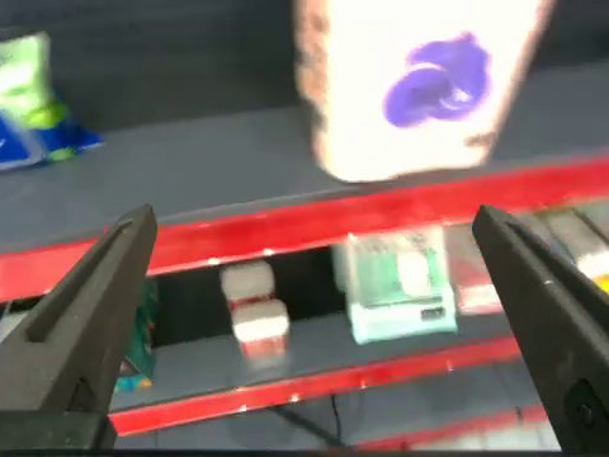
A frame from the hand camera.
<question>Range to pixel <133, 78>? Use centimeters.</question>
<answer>47.5 centimetres or so.</answer>
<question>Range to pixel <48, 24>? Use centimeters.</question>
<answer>47.3 centimetres or so.</answer>
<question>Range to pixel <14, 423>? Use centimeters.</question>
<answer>6.1 centimetres or so.</answer>
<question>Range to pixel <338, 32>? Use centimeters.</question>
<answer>25.3 centimetres or so.</answer>
